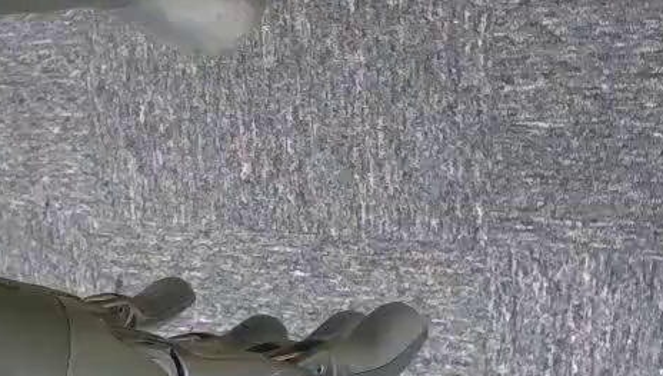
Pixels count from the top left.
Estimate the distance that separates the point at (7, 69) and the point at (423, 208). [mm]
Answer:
They're about 580 millimetres apart.
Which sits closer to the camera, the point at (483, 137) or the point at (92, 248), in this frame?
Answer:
The point at (483, 137) is nearer the lens.
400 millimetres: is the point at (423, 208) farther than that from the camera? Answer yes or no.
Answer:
yes
